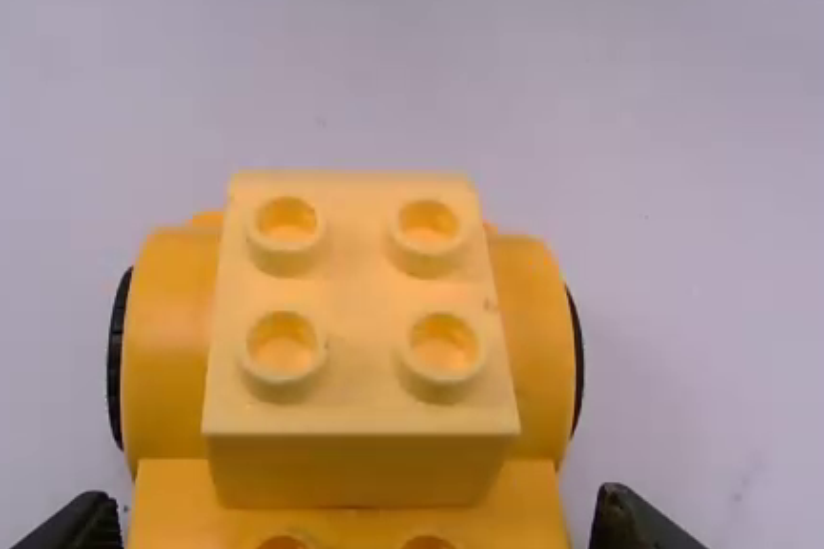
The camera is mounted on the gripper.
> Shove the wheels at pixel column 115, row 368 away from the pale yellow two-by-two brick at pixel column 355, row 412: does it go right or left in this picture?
left
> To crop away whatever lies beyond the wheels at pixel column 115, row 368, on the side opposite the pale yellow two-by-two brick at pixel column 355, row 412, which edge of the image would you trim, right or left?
left
